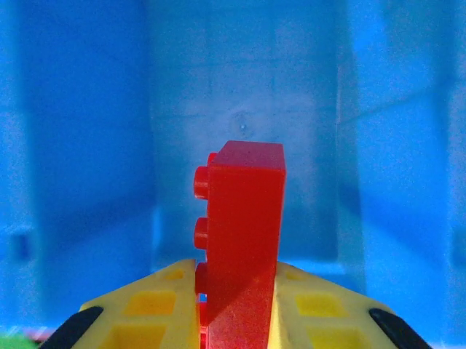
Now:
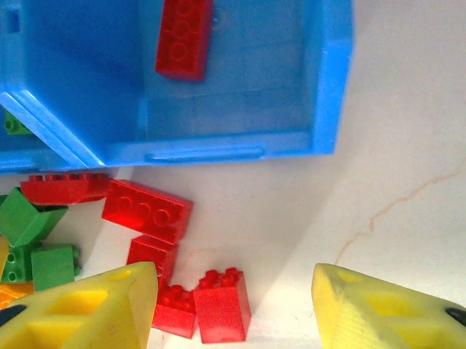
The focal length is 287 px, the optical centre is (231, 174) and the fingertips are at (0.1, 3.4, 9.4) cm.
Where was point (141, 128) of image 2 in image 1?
[156, 245]
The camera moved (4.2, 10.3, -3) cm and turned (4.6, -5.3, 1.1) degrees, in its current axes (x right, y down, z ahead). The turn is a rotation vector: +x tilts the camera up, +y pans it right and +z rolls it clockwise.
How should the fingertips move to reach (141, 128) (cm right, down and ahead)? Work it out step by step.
Same point in image 1: (156, 245)
Lens distortion: small
With the camera's turn undone = (156, 245) rotated by (-4.6, 5.3, -1.1) degrees = (184, 270)
Disparity in y = 270 - 128 = 142 px
Pixels from centre = 270 - 174 = 96 px
Depth = (focal length * move down - pixels from centre * move ahead) / disparity = (287 * 10.3 - 96 * (-3)) / 142 = (2956.1 - (-288)) / 142 = 3244.1 / 142 = 22.8 cm
Right of the camera = (x - centre x) * depth / focal length = (141 - 231) * 22.8 / 287 = -7.1 cm
Down from the camera = (y - centre y) * depth / focal length = (128 - 174) * 22.8 / 287 = -3.7 cm
Offset = (right, down, depth) - fingertips = (-7.1, -3.7, 22.8) - (0.1, 3.4, 9.4) = (-7.2, -7.1, 13.4) cm
If I closed now, would that point be between the fingertips? no
